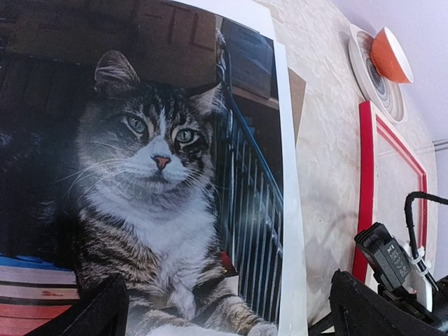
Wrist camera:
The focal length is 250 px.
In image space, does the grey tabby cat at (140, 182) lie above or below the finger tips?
above

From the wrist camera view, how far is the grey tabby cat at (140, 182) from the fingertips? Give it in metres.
0.087 metres

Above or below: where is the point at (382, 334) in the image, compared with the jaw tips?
below

